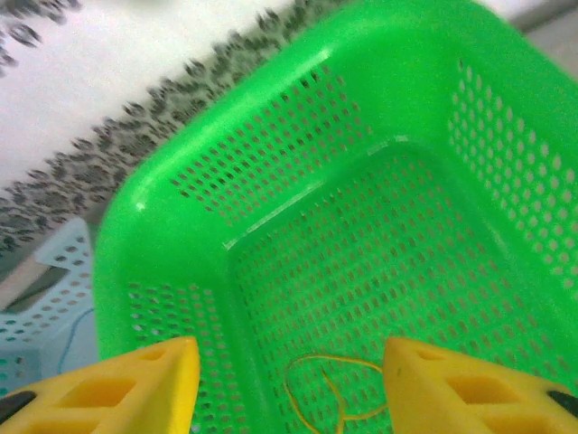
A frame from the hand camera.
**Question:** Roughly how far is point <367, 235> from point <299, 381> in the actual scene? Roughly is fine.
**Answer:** 0.11 metres

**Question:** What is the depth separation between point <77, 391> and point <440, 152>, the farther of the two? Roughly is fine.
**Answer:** 0.17 metres

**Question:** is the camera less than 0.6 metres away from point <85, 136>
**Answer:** yes

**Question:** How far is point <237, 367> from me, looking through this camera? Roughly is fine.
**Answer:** 0.26 metres

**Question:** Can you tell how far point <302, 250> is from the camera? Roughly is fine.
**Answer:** 0.27 metres

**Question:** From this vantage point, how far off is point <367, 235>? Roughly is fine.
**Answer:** 0.25 metres

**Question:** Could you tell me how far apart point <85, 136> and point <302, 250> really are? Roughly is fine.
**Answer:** 0.19 metres

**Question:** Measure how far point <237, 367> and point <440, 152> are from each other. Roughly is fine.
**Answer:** 0.21 metres

